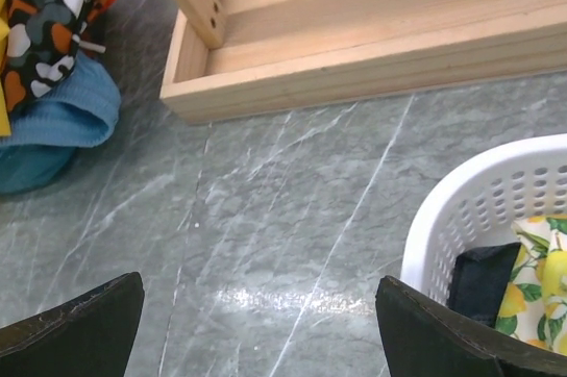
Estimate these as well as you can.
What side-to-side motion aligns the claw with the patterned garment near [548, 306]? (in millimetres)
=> 164 mm to the right.
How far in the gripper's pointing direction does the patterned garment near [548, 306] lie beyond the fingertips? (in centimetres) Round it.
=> About 4 cm.
